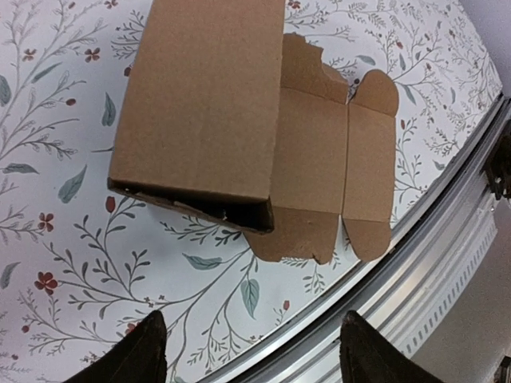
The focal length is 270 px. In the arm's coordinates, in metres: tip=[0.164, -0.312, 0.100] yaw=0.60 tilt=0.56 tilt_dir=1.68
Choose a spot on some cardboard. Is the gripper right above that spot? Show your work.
Cardboard: pixel (197, 128)
Where the gripper would land: (213, 267)
Error right in the image ≈ -0.020 m
Error up in the image ≈ 0.073 m
Image right, in the arm's axes = (cos(yaw), sin(yaw)) = (cos(0.60), sin(0.60)) = (0.825, 0.565)
Image up, in the arm's axes = (-sin(yaw), cos(yaw)) = (-0.565, 0.825)
Move = error right × image right + error up × image up = -0.020 × (0.825, 0.565) + 0.073 × (-0.565, 0.825) = (-0.058, 0.049) m
New position = tip + move = (0.164, -0.312) + (-0.058, 0.049) = (0.106, -0.263) m
Distance to move = √((-0.058)² + 0.049²) = 0.076 m
Lined up (within 0.02 m)? 0.076 ≥ 0.02, so no
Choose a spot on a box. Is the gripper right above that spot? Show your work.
Box: pixel (217, 92)
Where the gripper would land: (213, 267)
Error right in the image ≈ -0.014 m
Error up in the image ≈ 0.088 m
Image right, in the arm's axes = (cos(yaw), sin(yaw)) = (cos(0.60), sin(0.60)) = (0.825, 0.565)
Image up, in the arm's axes = (-sin(yaw), cos(yaw)) = (-0.565, 0.825)
Move = error right × image right + error up × image up = -0.014 × (0.825, 0.565) + 0.088 × (-0.565, 0.825) = (-0.061, 0.065) m
New position = tip + move = (0.164, -0.312) + (-0.061, 0.065) = (0.103, -0.247) m
Distance to move = √((-0.061)² + 0.065²) = 0.089 m
Lined up (within 0.02 m)? 0.089 ≥ 0.02, so no
